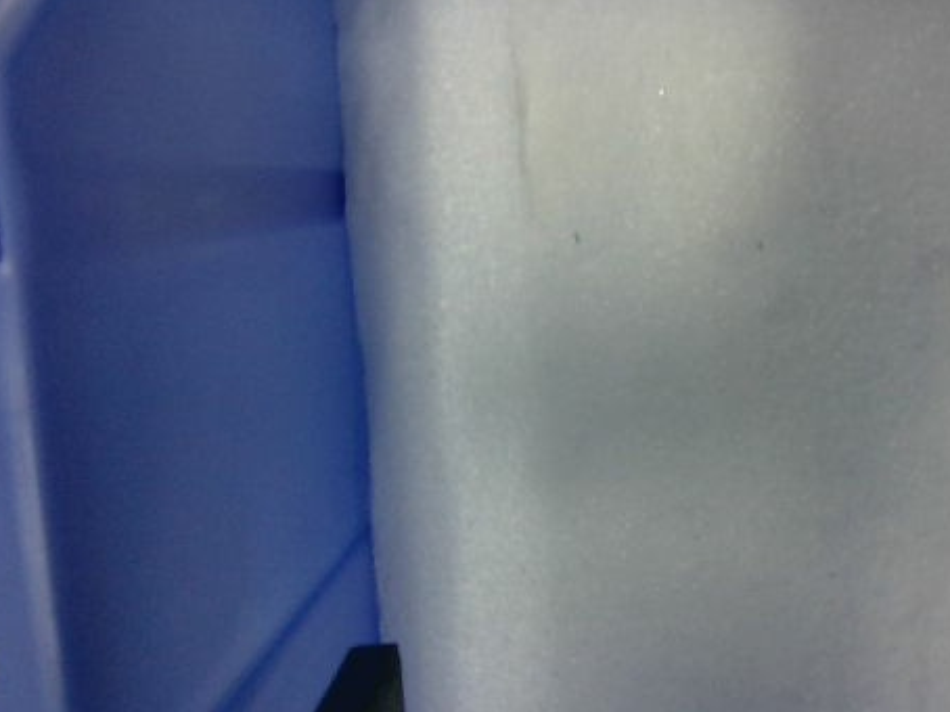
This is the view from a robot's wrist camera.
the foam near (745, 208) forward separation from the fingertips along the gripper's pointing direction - 2.5 in
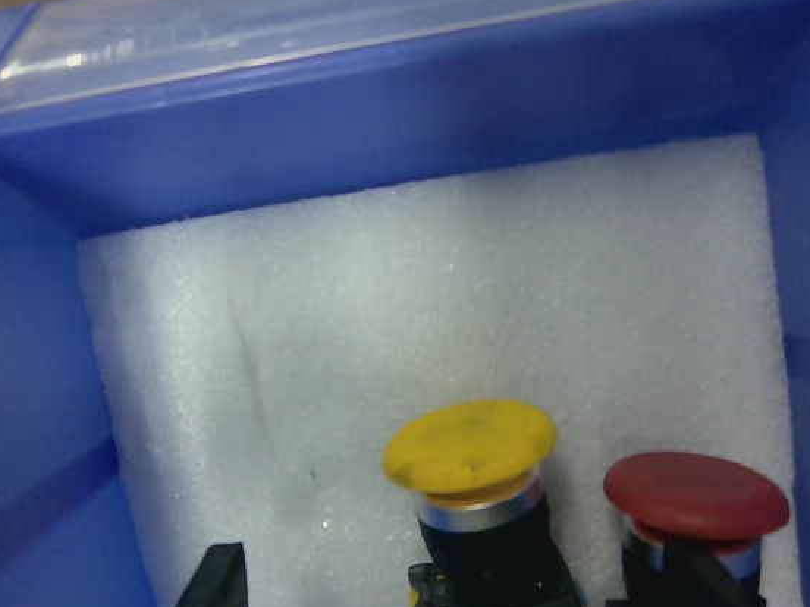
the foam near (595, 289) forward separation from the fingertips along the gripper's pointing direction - 0.8 in
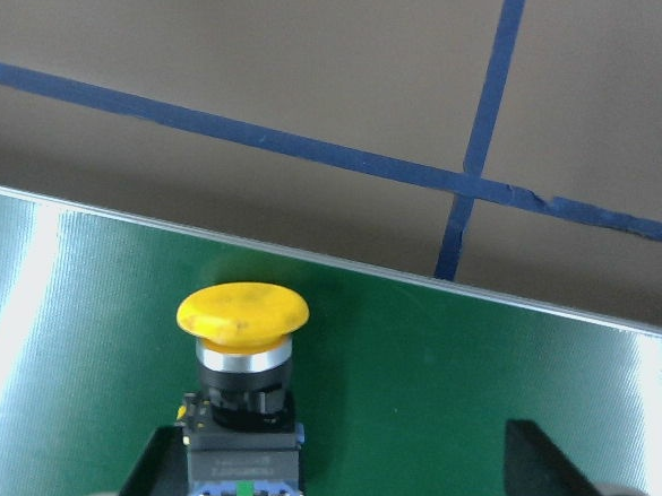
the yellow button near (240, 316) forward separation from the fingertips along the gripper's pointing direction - 0.3 in
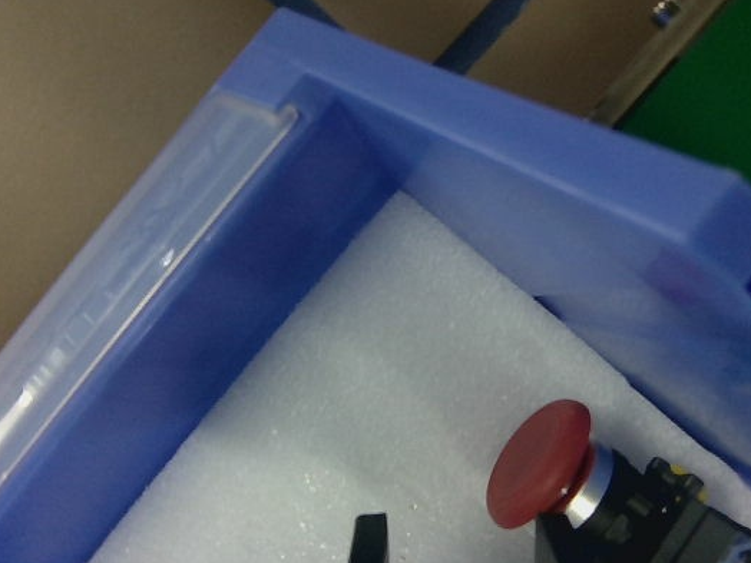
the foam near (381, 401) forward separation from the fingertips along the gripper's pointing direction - 1.6 in
